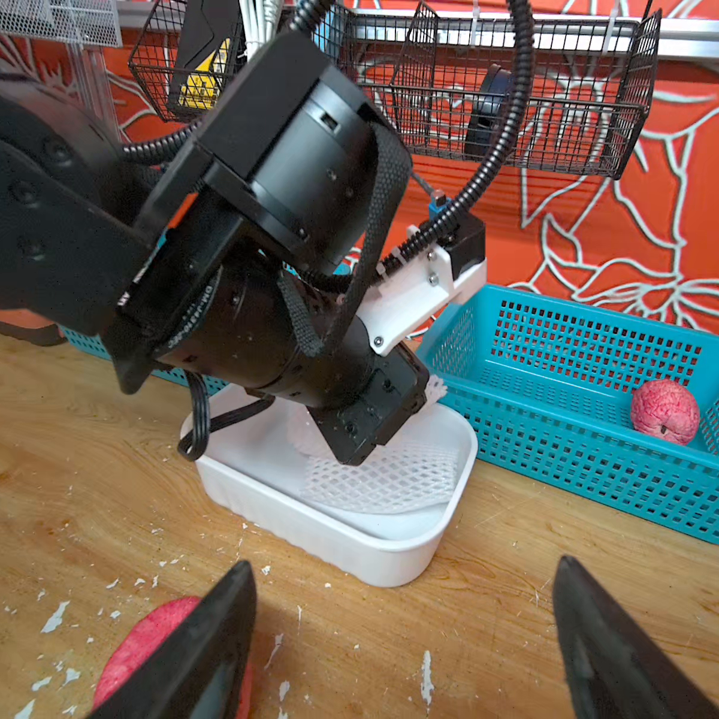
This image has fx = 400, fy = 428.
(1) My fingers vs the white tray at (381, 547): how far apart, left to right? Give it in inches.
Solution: Left 0.7 in.
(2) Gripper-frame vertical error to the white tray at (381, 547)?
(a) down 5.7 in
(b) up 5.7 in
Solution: a
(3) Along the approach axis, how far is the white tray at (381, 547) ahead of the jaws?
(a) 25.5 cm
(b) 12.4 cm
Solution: b
